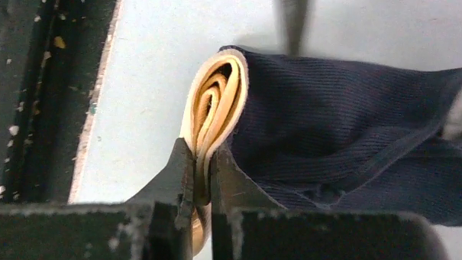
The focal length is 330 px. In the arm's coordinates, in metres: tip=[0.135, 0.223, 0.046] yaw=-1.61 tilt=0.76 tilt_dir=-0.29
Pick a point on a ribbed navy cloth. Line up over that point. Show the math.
Ribbed navy cloth: pixel (340, 145)
Going straight down, the gripper lands at: (189, 129)
Offset right in the image ≈ 0.078 m
Offset up in the image ≈ -0.008 m
Image right, in the arm's axes = (cos(yaw), sin(yaw)) = (cos(-1.61), sin(-1.61)) = (-0.039, -0.999)
Image up, in the arm's axes = (-sin(yaw), cos(yaw)) = (0.999, -0.039)
Move = offset right · image right + offset up · image up = 0.078 · (-0.039, -0.999) + (-0.008) · (0.999, -0.039) = (-0.011, -0.078) m
Target = tip + move = (0.135, 0.223) + (-0.011, -0.078) = (0.124, 0.145) m
Distance to move = √((-0.011)² + (-0.078)²) = 0.079 m
Already lined up (within 0.02 m)? 0.079 ≥ 0.02, so no
